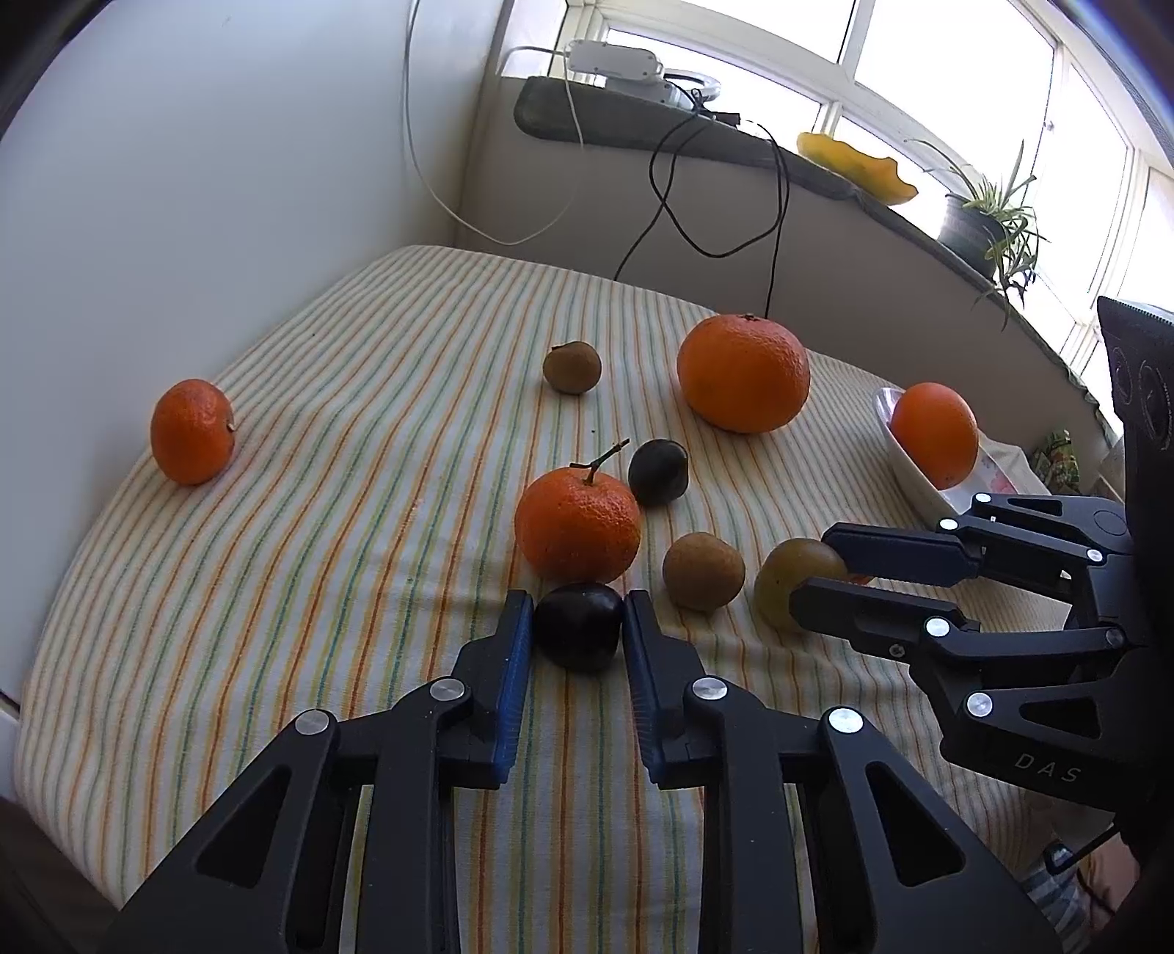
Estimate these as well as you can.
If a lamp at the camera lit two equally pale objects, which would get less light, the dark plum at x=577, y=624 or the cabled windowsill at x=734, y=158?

The cabled windowsill

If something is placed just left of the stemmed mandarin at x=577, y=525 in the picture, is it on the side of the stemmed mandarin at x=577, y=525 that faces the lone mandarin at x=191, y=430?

Yes

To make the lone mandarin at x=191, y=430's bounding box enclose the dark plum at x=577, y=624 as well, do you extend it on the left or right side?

Right

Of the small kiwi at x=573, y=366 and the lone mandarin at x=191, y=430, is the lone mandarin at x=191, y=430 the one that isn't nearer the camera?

No

